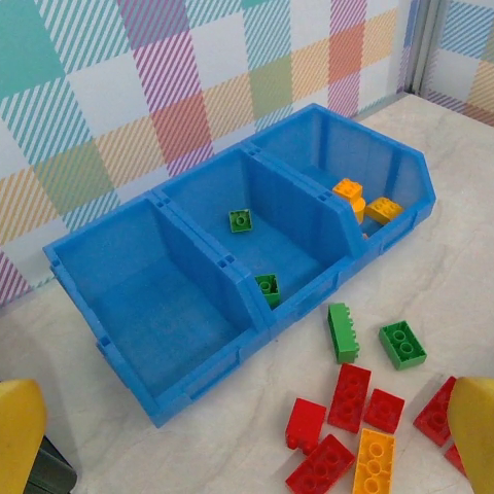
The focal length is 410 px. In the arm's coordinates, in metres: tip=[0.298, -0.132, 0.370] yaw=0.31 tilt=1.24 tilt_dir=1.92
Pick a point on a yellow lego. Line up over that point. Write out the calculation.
Yellow lego: pixel (375, 463)
Where the gripper would land: below the image
Offset right in the image ≈ 0.089 m
Offset up in the image ≈ 0.082 m
Image right, in the arm's axes = (cos(yaw), sin(yaw)) = (cos(0.31), sin(0.31)) = (0.952, 0.305)
Image up, in the arm's axes = (-sin(yaw), cos(yaw)) = (-0.305, 0.952)
Move = offset right * image right + offset up * image up = 0.089 * (0.952, 0.305) + 0.082 * (-0.305, 0.952) = (0.060, 0.105) m
New position = tip + move = (0.298, -0.132) + (0.060, 0.105) = (0.358, -0.027) m
Length of the move = sqrt(0.060^2 + 0.105^2) = 0.121 m
Lined up to begin with (within 0.02 m)? 0.121 >= 0.02, so no
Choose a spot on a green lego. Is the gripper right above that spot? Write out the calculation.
Green lego: pixel (407, 354)
Where the gripper would land: below the image
Offset right in the image ≈ 0.147 m
Offset up in the image ≈ 0.189 m
Image right, in the arm's axes = (cos(yaw), sin(yaw)) = (cos(0.31), sin(0.31)) = (0.952, 0.305)
Image up, in the arm's axes = (-sin(yaw), cos(yaw)) = (-0.305, 0.952)
Move = offset right * image right + offset up * image up = 0.147 * (0.952, 0.305) + 0.189 * (-0.305, 0.952) = (0.082, 0.225) m
New position = tip + move = (0.298, -0.132) + (0.082, 0.225) = (0.380, 0.093) m
Length of the move = sqrt(0.082^2 + 0.225^2) = 0.239 m
Lined up (within 0.02 m)? 0.239 >= 0.02, so no
